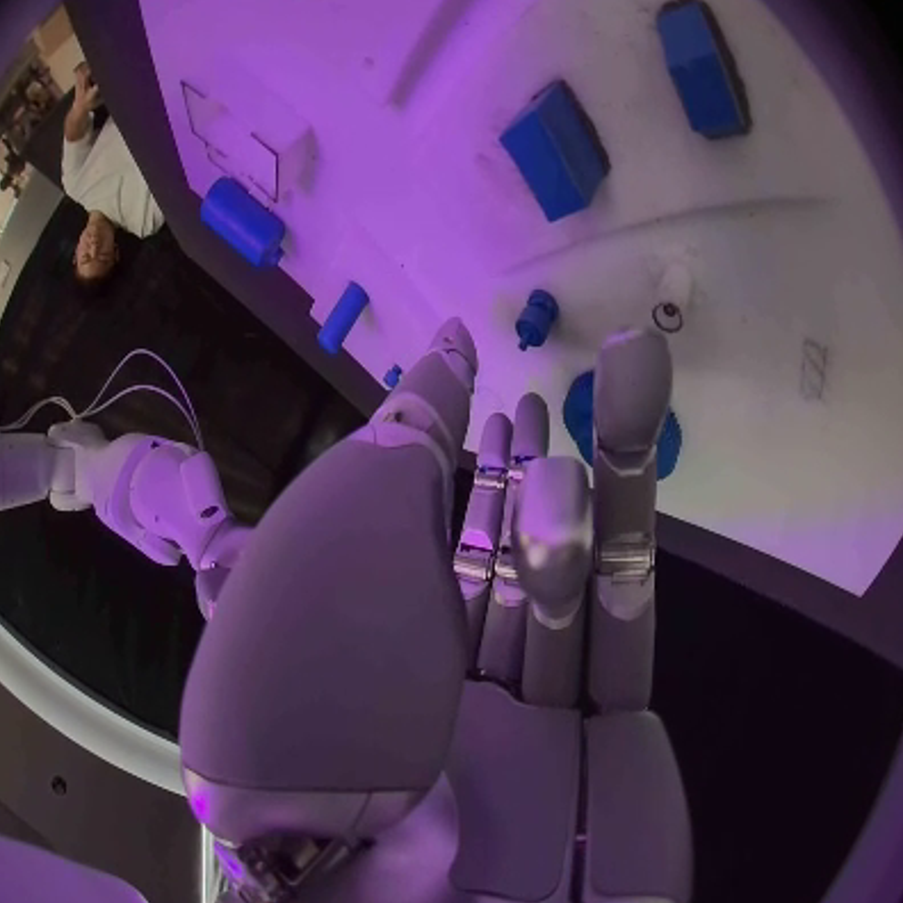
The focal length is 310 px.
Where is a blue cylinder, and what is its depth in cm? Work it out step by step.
Position in the image: (352, 302)
Endpoints: (324, 347), (360, 289)
Apparent size = √((360 − 324)² + (347 − 289)²) = 68 px
Physical size ≈ 3.8 cm
Depth = focal length × physical size ÷ apparent size = 310 × 3.8 ÷ 68 = 17.3 cm
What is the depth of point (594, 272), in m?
0.090
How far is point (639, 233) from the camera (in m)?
0.065
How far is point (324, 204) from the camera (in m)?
0.146
